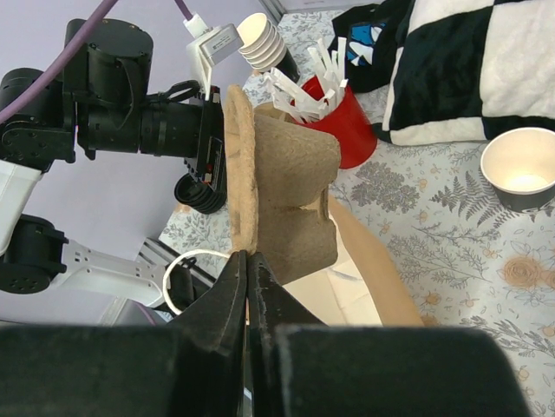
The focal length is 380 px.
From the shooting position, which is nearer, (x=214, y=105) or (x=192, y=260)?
(x=214, y=105)

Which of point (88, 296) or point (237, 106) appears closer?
point (237, 106)

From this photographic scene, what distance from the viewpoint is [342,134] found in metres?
0.648

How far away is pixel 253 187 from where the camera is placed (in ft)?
0.448

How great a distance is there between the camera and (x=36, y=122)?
313mm

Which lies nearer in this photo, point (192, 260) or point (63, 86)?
point (63, 86)

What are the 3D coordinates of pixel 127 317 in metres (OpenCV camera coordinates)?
(-0.373, 0.271, 0.903)

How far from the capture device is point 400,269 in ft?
1.996

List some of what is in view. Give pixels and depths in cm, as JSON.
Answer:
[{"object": "takeout coffee", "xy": [525, 167], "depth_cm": 54.4}]

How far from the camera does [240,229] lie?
14.2 centimetres

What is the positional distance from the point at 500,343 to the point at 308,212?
461mm

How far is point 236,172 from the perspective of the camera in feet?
0.480

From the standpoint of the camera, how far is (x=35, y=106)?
311 millimetres

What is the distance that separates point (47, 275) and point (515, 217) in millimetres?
656

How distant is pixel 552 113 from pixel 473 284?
0.808ft

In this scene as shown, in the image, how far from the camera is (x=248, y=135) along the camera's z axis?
0.135 m

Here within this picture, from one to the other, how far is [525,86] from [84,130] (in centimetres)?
52.9

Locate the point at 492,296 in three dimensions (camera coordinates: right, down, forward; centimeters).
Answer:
(29.3, 12.1, 53.0)
